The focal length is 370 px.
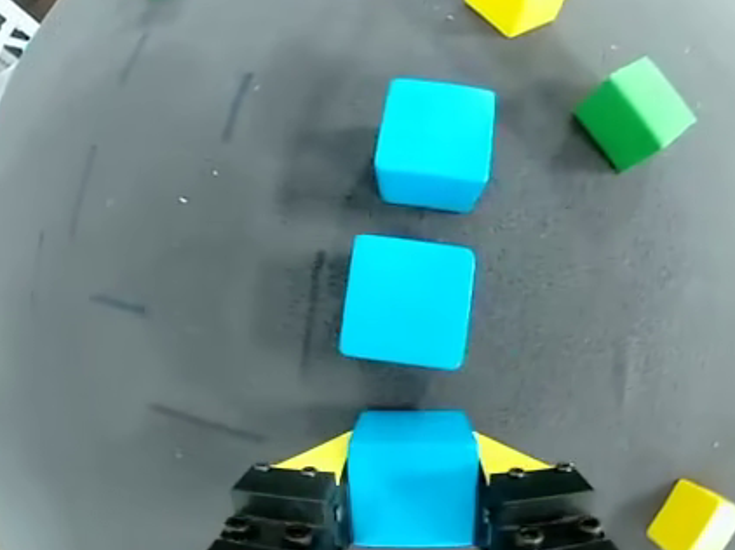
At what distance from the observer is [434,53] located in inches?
4.94

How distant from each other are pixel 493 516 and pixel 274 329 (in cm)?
8.8

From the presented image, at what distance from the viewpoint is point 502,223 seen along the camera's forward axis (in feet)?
0.381

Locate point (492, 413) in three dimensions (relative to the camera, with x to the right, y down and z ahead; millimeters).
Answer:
(41, 46, 110)

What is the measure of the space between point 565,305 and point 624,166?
0.059 metres

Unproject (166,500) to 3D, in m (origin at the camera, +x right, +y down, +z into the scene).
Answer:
(-0.090, 0.093, 0.118)

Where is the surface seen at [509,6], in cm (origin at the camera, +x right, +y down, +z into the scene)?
(5.1, -10.7, 10.7)

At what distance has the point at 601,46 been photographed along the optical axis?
4.71 inches

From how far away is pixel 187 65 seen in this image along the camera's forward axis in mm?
137

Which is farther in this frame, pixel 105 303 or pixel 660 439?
pixel 105 303

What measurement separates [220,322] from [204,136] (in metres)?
0.074

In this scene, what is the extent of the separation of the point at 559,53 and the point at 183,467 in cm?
23.2

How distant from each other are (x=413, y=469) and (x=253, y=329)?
0.072 meters

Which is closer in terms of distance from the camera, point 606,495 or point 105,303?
point 606,495

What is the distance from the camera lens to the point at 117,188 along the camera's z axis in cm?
13.4

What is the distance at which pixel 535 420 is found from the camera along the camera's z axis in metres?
0.108

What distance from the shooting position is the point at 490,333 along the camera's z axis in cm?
11.3

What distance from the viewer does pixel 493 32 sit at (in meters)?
0.124

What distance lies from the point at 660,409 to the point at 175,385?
0.624 feet

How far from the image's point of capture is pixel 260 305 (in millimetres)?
121
